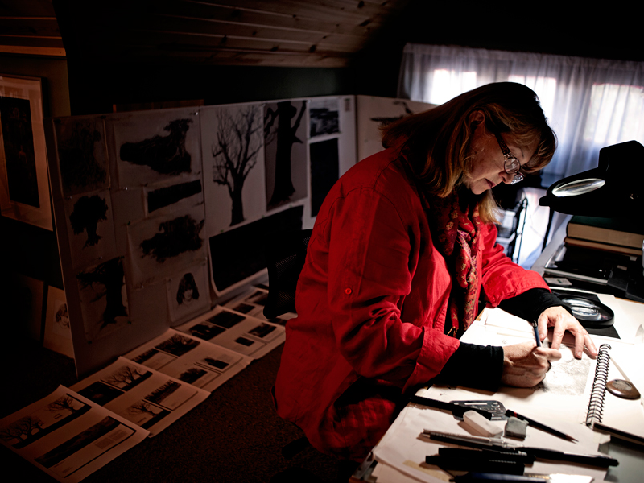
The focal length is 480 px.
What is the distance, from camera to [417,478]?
866 millimetres

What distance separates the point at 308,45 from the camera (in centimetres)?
337

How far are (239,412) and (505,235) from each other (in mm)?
2119

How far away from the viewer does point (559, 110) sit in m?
3.38

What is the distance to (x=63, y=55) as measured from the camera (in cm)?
209

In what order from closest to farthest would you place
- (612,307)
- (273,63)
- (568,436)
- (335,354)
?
(568,436) < (335,354) < (612,307) < (273,63)

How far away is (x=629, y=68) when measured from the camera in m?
3.10

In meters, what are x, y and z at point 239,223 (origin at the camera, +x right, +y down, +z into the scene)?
(-0.53, -0.12, 3.12)

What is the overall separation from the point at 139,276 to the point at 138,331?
32 centimetres

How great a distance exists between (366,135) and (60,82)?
2443mm

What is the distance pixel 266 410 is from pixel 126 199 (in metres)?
1.23

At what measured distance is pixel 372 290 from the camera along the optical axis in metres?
1.02

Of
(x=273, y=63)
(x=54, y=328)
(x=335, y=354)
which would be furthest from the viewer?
(x=273, y=63)

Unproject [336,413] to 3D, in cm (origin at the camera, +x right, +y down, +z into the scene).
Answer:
(3, 41, 114)

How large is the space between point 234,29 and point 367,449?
91.7 inches

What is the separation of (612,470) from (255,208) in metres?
2.61

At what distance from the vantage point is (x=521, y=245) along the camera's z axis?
380cm

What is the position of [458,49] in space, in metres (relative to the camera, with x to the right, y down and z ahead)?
(1.03, -1.45, 3.61)

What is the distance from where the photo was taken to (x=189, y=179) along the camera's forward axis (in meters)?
2.70

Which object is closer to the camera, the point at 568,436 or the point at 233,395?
the point at 568,436

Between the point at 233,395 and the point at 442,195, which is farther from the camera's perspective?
the point at 233,395

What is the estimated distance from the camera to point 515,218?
3.28 m

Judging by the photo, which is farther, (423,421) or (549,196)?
(549,196)
